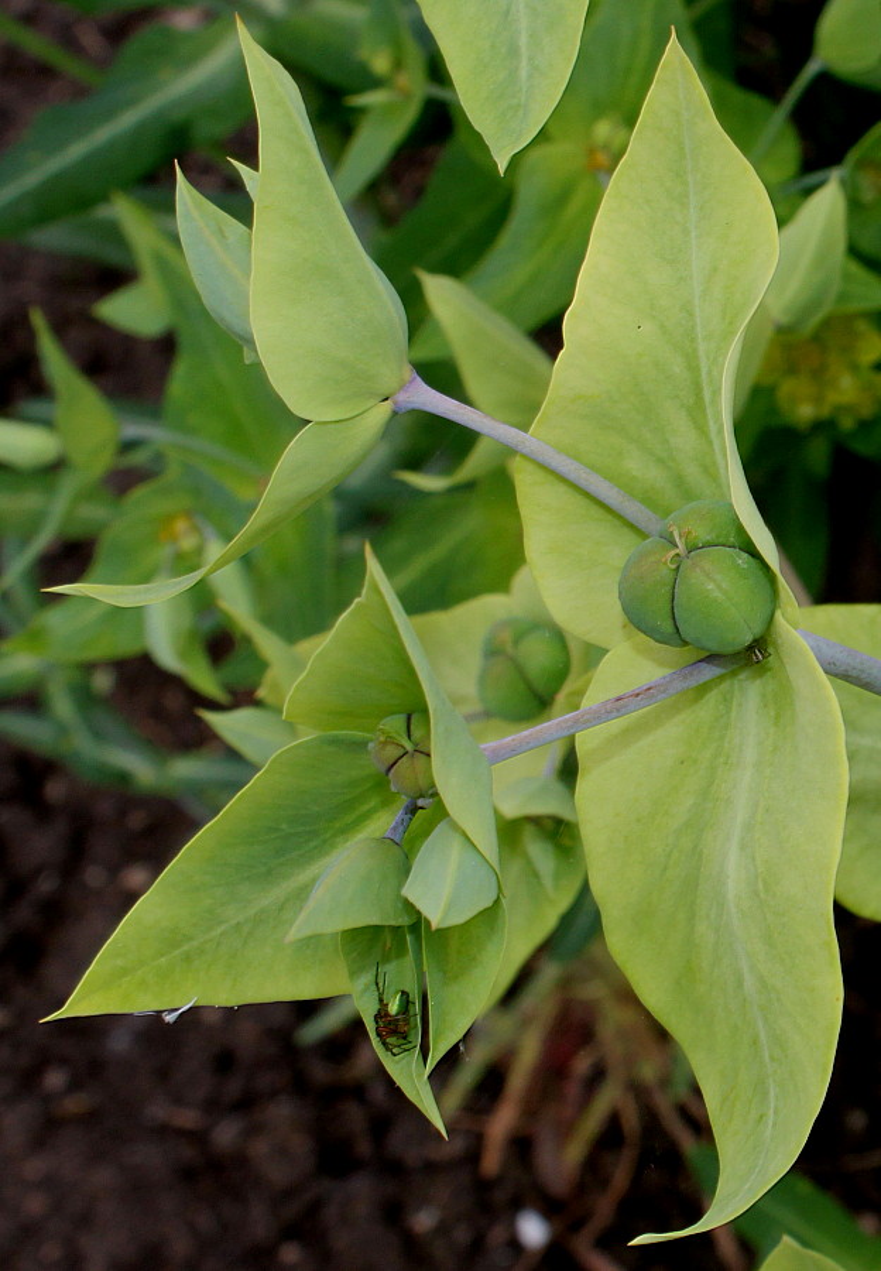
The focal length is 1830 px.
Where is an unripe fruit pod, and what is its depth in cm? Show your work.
Position in the image: (699, 582)
Edges: (628, 557), (774, 609)
Size in pixels = sqrt((774 - 628)**2 + (609 - 557)**2) = 155 px
Physical size ~ 1.4 cm
Depth = focal length * physical size / size in pixels = 1830 * 1.4 / 155 = 16.5 cm
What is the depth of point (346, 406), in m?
0.169
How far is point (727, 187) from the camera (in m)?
0.167
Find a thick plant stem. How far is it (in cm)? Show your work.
Position in the image: (527, 448)
Edges: (405, 386), (662, 524)
Size in pixels = sqrt((662 - 405)**2 + (524 - 386)**2) = 292 px
Physical size ~ 2.7 cm
Depth = focal length * physical size / size in pixels = 1830 * 2.7 / 292 = 16.9 cm
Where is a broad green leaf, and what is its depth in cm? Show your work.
Position in the image: (651, 352)
Edges: (583, 636), (689, 64)
Size in pixels = sqrt((689 - 583)**2 + (636 - 64)**2) = 582 px
Physical size ~ 5.5 cm
Depth = focal length * physical size / size in pixels = 1830 * 5.5 / 582 = 17.3 cm
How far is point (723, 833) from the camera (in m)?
0.173
